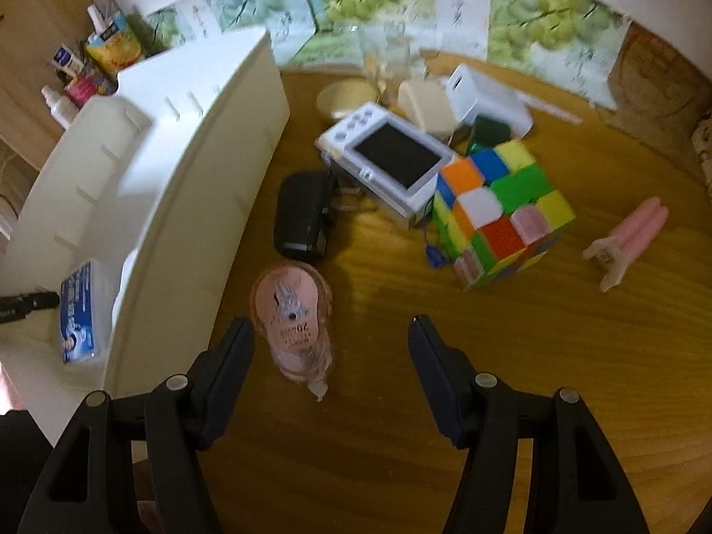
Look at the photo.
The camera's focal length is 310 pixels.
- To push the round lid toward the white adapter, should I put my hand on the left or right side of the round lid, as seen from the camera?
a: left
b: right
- a
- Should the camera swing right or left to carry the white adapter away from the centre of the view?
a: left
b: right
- a
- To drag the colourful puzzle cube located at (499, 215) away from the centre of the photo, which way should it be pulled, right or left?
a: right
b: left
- a
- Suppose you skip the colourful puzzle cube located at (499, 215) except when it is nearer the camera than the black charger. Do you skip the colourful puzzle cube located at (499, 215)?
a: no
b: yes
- a
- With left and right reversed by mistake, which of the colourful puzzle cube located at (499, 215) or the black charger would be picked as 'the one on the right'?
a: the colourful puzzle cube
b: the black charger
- b
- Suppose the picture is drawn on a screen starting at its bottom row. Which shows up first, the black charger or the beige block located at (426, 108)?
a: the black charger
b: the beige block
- a
